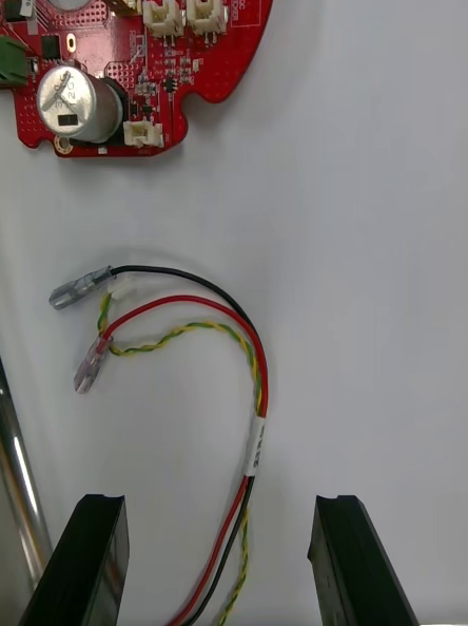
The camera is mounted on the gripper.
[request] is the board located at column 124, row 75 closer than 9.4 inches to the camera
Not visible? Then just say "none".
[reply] Yes
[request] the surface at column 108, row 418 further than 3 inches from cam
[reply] Yes
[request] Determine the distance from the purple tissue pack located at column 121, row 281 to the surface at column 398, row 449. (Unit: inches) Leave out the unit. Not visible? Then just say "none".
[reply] none
